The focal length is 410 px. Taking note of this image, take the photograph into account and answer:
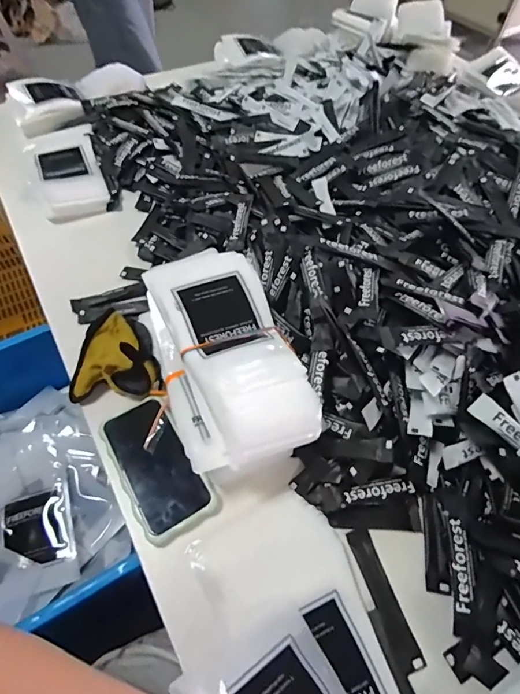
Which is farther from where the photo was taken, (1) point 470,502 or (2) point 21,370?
(2) point 21,370

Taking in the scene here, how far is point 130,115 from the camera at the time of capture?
2.727ft

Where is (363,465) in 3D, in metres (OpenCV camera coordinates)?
(0.109, 0.125, 0.437)

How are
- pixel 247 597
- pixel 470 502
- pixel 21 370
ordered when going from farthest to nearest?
pixel 21 370 → pixel 470 502 → pixel 247 597

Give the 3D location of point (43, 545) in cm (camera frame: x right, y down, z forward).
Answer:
(-30.2, 27.5, 57.7)

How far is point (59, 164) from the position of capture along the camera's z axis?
29.77 inches

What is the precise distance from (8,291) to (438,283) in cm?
153.9

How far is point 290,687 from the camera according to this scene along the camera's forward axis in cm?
33.5

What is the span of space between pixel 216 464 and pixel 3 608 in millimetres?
388

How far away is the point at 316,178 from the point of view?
0.694m

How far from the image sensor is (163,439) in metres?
0.461

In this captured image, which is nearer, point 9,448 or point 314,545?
point 314,545

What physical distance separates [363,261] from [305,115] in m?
0.427

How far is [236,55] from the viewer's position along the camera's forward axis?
3.350 ft

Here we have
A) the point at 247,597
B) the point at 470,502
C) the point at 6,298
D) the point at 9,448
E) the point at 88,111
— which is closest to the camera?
the point at 247,597

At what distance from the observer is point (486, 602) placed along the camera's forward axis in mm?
388

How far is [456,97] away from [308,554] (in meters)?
0.837

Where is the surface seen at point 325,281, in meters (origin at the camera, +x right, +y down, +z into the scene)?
(0.079, -0.079, 0.501)

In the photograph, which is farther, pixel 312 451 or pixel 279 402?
pixel 312 451

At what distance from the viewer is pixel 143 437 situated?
1.534ft

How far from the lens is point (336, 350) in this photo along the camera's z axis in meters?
0.494

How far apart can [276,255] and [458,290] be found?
0.232 metres

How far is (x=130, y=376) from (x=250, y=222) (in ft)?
0.932
